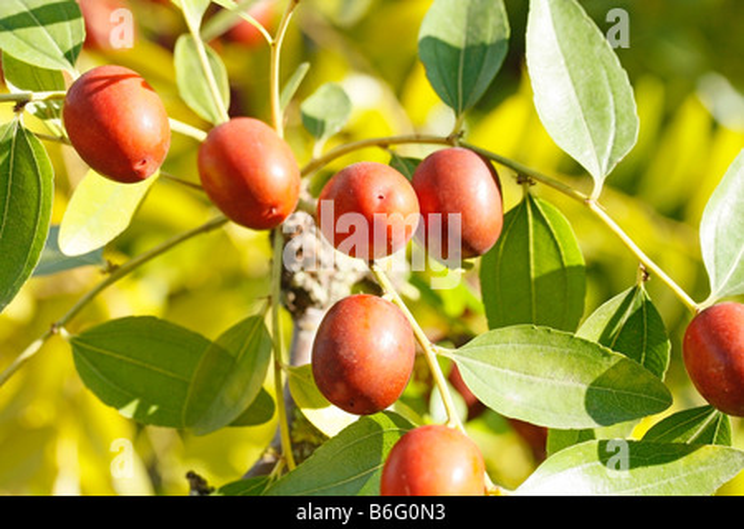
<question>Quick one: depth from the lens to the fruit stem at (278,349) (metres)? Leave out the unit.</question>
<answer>0.330</answer>
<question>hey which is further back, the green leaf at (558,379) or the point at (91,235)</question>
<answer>point at (91,235)</answer>
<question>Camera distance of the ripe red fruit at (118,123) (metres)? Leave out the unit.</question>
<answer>0.294</answer>
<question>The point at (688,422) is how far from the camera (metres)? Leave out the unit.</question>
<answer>0.312</answer>
